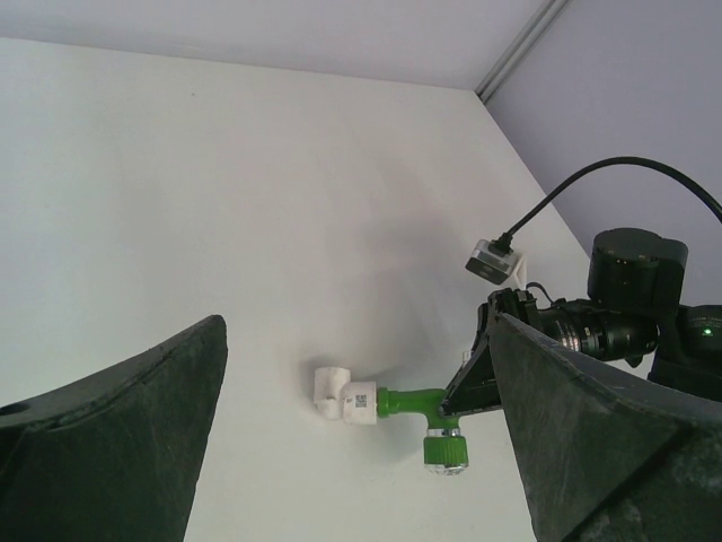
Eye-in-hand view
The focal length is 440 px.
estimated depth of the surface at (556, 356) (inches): 4
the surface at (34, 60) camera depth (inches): 19
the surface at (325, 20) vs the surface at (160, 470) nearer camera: surface at (160, 470)
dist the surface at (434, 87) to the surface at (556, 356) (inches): 33
